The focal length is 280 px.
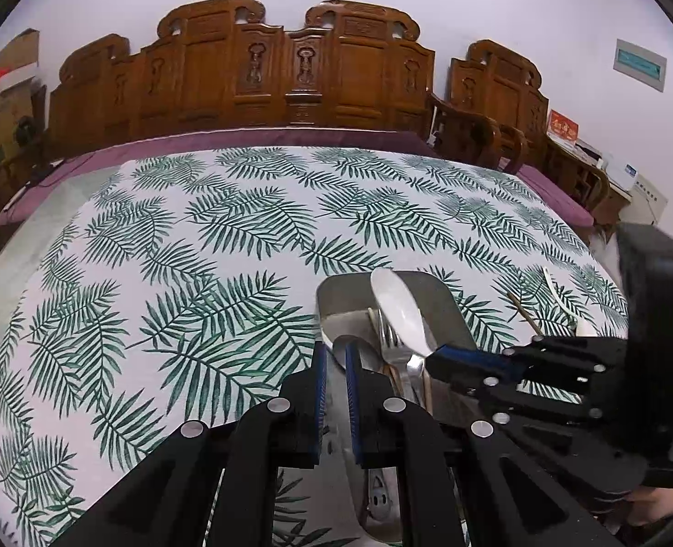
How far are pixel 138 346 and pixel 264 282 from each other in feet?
0.51

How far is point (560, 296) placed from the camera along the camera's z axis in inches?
13.45

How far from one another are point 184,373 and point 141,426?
0.07m

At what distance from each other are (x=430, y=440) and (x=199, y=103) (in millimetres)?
1399

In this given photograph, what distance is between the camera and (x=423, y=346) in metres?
0.18

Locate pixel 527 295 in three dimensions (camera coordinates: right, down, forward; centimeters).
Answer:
(27.1, 2.9, 33.3)

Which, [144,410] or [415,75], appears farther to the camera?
[415,75]

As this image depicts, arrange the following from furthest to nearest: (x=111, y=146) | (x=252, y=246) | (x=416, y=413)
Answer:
(x=111, y=146)
(x=252, y=246)
(x=416, y=413)

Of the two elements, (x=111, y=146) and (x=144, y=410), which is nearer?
(x=144, y=410)

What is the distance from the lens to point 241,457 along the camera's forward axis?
5.3 cm

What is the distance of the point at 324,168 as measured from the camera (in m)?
0.53

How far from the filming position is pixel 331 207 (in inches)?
16.72

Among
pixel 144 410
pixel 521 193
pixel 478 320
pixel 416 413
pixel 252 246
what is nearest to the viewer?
pixel 416 413

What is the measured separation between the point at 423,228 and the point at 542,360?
30.8 cm

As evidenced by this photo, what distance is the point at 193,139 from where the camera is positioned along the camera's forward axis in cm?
95.3

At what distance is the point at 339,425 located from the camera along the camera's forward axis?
0.642ft

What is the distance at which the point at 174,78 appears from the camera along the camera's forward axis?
0.91 metres

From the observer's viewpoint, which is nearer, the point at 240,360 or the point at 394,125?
the point at 240,360

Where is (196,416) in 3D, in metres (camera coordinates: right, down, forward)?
(-0.114, 0.116, 0.188)

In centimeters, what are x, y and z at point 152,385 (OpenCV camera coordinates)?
(-16.5, 9.9, 19.8)

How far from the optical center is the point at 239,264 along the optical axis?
0.32m

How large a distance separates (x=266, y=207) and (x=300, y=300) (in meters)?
0.19

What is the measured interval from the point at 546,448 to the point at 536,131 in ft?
5.95
